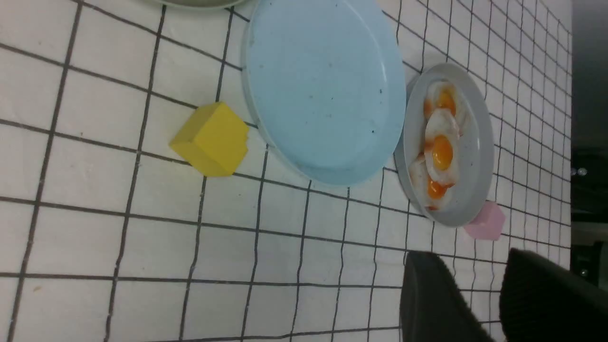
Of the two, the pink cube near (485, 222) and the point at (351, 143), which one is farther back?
That's the pink cube near (485, 222).
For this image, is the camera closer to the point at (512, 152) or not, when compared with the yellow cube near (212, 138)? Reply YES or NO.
NO
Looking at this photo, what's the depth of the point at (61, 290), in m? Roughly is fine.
Roughly 0.24 metres.
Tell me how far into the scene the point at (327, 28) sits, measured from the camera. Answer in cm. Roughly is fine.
I'd estimate 38 centimetres.
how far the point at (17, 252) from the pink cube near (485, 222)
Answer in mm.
Around 457 millimetres, point to point.
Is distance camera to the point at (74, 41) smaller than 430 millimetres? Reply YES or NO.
YES
